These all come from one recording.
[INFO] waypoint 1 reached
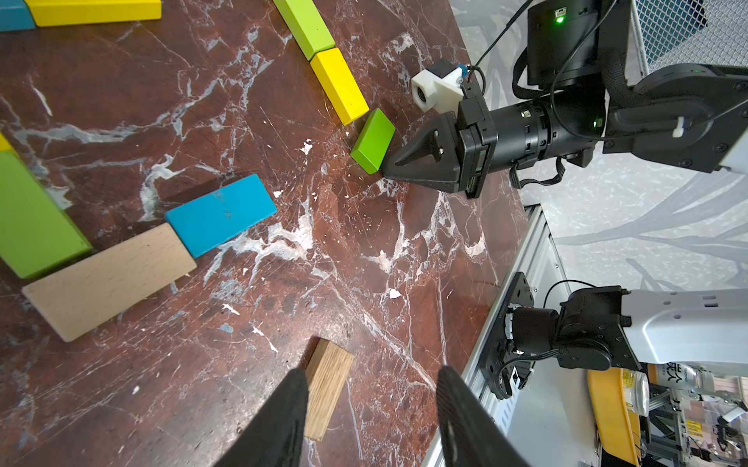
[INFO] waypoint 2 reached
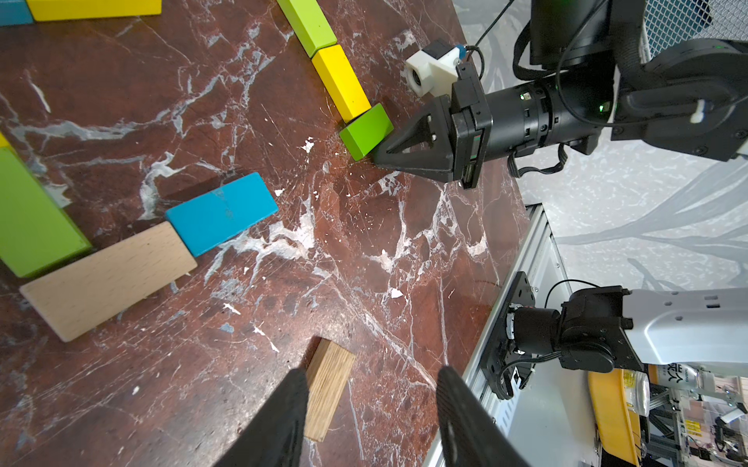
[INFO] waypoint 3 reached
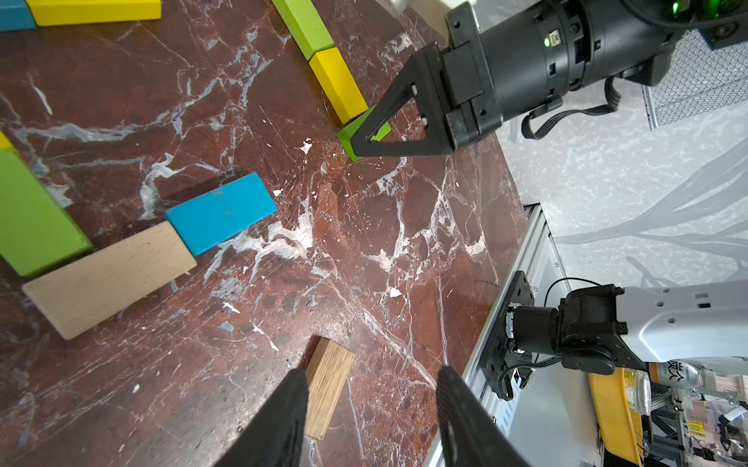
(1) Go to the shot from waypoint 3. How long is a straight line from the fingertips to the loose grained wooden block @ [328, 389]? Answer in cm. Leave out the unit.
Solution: 12.4
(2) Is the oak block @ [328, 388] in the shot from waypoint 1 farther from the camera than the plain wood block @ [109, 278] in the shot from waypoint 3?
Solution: yes
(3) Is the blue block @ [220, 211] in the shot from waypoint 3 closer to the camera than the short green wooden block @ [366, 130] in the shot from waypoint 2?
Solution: yes
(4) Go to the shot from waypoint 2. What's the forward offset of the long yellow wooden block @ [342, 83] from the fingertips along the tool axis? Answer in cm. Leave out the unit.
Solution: 21.6
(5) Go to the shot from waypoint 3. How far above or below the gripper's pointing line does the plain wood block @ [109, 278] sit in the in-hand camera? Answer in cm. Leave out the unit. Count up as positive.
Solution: 0.9
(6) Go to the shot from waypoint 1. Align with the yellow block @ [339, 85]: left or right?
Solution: left
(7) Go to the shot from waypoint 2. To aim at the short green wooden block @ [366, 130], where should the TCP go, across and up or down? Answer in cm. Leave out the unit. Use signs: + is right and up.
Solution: [-0.5, 5.5]
